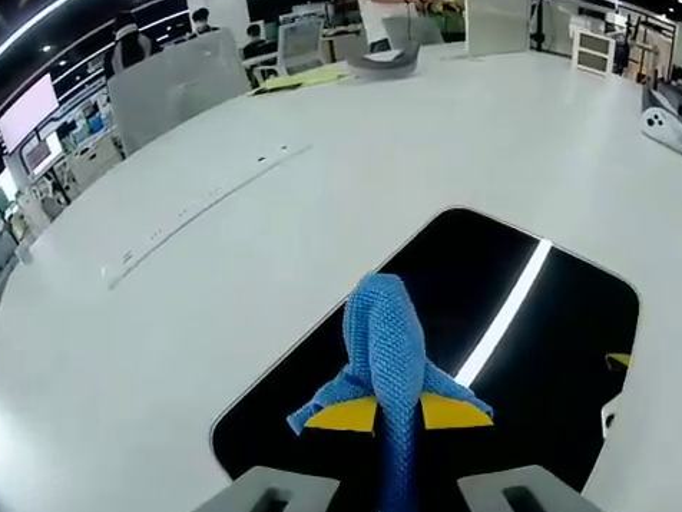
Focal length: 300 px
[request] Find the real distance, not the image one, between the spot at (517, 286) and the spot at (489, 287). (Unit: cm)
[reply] Best guess: 1.8 cm.
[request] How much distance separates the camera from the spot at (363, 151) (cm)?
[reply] Looks like 32.5 cm.
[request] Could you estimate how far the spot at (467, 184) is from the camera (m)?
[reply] It's roughly 0.246 m from the lens.
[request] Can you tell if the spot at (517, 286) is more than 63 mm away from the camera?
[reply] yep
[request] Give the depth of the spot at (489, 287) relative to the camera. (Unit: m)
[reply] Somewhere near 0.161 m.
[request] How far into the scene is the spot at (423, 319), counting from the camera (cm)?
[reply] Looks like 15.6 cm.
